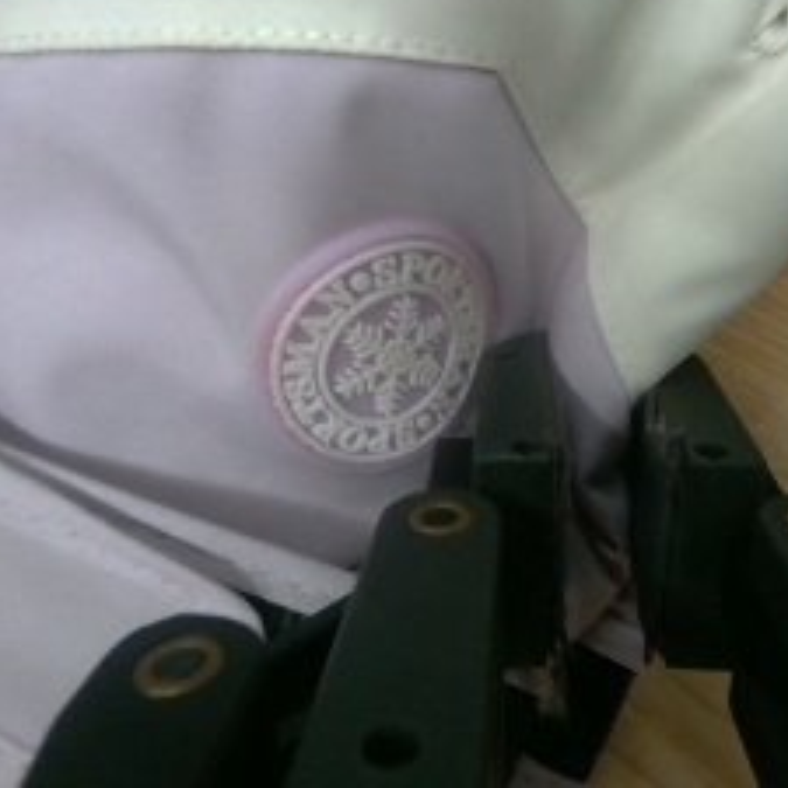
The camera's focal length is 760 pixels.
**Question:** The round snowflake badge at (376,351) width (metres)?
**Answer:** 0.023 metres

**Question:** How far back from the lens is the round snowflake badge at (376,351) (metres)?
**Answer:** 0.081 metres

